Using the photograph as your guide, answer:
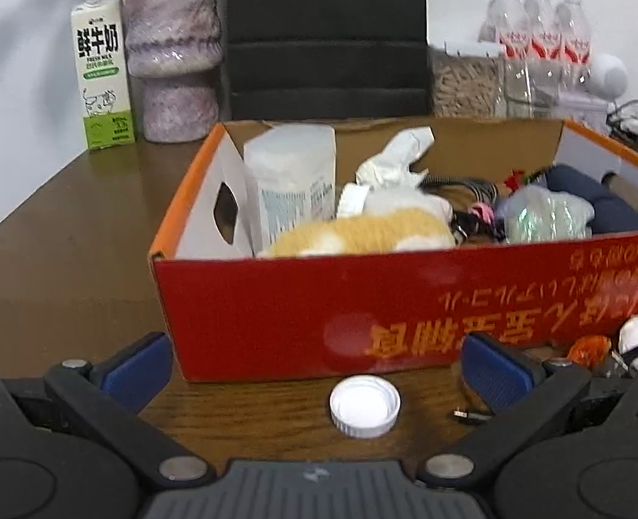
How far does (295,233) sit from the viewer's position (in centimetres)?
22.9

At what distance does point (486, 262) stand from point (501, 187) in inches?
9.00

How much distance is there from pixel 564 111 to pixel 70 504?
675 millimetres

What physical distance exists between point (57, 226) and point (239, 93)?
0.956 feet

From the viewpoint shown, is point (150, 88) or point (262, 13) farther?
point (150, 88)

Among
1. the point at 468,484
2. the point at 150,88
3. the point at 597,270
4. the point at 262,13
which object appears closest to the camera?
the point at 468,484

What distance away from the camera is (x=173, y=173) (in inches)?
18.75

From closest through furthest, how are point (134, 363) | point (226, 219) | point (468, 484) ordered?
1. point (468, 484)
2. point (134, 363)
3. point (226, 219)

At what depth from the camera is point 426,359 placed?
0.21 metres

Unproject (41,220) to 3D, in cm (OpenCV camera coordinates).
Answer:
(-26.9, -3.3, 38.1)

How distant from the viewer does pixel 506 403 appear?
0.11 meters

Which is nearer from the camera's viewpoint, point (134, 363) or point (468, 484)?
point (468, 484)

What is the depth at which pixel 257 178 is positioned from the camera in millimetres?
260

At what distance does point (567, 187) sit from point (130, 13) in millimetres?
535

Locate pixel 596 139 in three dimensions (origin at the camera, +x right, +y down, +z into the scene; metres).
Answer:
(0.244, -0.100, 0.336)

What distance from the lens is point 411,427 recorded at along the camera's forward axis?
18.7 centimetres

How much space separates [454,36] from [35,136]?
0.72 m

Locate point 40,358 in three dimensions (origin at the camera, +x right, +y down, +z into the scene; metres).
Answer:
(-0.159, 0.060, 0.222)

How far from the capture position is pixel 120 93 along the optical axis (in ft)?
1.82

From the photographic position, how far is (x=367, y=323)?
192 mm

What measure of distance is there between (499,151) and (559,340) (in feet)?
0.76

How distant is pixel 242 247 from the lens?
0.931 ft

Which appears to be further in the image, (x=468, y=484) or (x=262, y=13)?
(x=262, y=13)
